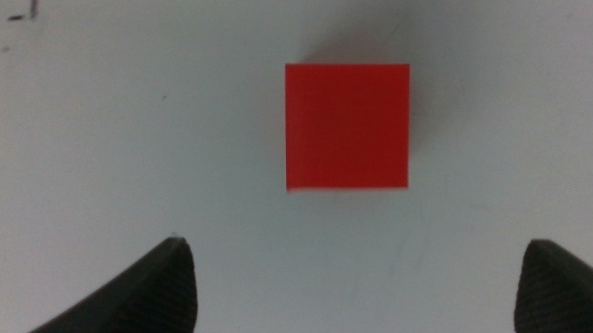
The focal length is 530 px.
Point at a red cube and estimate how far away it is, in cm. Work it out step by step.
Location: (347, 99)
Endpoints: (347, 65), (347, 188)
Size in the image = 188 − 65 = 123 px
Physical size ≈ 4.8 cm
Distance from the camera = focal length × physical size / size in the image = 530 × 4.8 / 123 = 20.7 cm
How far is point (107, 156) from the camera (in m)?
0.26
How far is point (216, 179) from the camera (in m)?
0.26
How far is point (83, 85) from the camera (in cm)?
25.7
